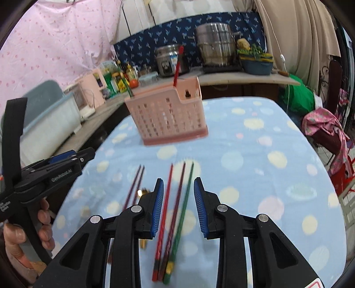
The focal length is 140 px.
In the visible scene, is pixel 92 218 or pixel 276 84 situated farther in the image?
pixel 276 84

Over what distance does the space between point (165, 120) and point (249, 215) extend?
0.899 ft

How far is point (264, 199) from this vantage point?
0.186 metres

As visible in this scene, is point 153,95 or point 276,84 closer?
point 153,95

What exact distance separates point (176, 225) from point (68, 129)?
570 millimetres

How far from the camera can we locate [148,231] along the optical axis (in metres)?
0.063

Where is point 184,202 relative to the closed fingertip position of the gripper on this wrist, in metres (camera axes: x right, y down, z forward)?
(0.009, 0.057, 0.101)

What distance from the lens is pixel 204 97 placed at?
0.816 meters

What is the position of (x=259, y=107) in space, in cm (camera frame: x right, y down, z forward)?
(29.2, -15.2, 41.8)

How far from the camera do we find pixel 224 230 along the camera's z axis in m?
0.059

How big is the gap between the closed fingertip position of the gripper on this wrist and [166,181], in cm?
15.1

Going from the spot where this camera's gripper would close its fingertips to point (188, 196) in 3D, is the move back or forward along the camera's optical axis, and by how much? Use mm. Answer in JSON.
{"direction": "forward", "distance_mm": 106}

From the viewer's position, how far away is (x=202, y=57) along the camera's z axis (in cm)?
80.3

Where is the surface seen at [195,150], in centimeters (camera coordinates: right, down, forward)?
(3.9, 0.3, 32.5)

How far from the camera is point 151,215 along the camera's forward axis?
0.074 meters

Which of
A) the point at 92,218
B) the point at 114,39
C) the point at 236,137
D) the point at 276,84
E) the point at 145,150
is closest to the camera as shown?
the point at 92,218

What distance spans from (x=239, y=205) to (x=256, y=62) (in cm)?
80.5

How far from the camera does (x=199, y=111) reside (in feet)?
1.039

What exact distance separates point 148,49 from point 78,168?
1.361 m

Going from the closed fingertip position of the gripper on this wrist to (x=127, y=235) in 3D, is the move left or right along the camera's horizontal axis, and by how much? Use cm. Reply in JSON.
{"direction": "left", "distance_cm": 2.6}

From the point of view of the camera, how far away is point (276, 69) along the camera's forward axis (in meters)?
0.729

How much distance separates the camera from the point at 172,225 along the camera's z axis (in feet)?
0.657

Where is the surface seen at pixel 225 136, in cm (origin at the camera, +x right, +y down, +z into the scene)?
(11.7, -3.1, 33.4)

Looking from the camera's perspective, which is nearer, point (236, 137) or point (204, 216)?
point (204, 216)

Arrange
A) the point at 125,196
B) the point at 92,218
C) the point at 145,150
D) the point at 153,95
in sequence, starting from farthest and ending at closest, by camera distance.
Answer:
the point at 145,150
the point at 153,95
the point at 125,196
the point at 92,218

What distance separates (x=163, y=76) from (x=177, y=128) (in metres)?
0.820

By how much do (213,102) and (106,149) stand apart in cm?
44.5
